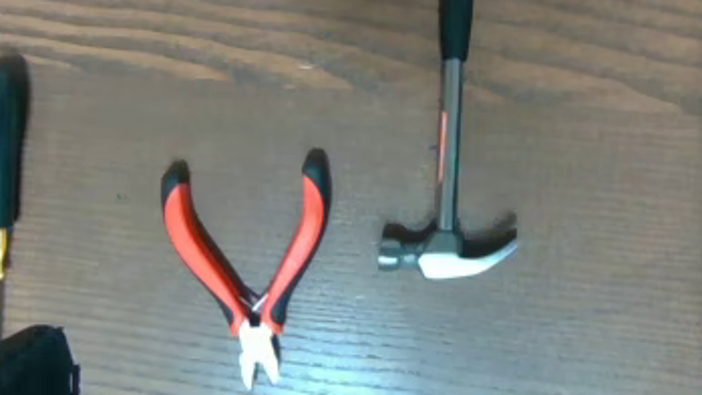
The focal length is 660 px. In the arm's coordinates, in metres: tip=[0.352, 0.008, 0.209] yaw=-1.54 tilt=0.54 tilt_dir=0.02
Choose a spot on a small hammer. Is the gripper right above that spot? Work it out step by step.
Small hammer: pixel (449, 256)
Going straight down, the gripper lands at: (386, 247)
Gap right in the picture ~ 0.029 m
Gap up in the picture ~ -0.003 m
Picture right, in the arm's axes = (cos(yaw), sin(yaw)) = (cos(-1.54), sin(-1.54)) = (0.031, -1.000)
Picture up, in the arm's axes = (-sin(yaw), cos(yaw)) = (1.000, 0.031)
Move = gap right * picture right + gap up * picture up = 0.029 * (0.031, -1.000) + (-0.003) * (1.000, 0.031) = (-0.002, -0.029) m
Goal = tip + move = (0.352, 0.008) + (-0.002, -0.029) = (0.350, -0.021) m
Distance to move = sqrt((-0.002)**2 + (-0.029)**2) = 0.029 m
Lined up (within 0.02 m)? 0.029 >= 0.02, so no
